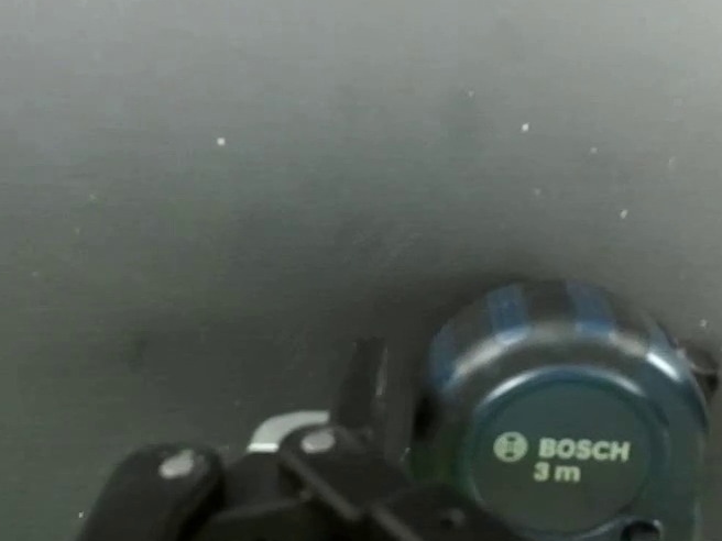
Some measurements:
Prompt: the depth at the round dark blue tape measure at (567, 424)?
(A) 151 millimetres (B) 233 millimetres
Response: (A) 151 millimetres

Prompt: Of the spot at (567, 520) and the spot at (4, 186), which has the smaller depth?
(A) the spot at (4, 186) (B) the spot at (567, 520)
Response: (B) the spot at (567, 520)

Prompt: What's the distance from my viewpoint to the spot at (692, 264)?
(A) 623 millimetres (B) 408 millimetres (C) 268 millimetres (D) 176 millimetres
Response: (D) 176 millimetres

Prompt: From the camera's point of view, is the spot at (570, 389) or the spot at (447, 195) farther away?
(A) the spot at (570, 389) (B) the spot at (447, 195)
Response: (B) the spot at (447, 195)

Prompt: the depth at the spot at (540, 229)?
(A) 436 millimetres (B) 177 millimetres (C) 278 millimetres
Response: (B) 177 millimetres

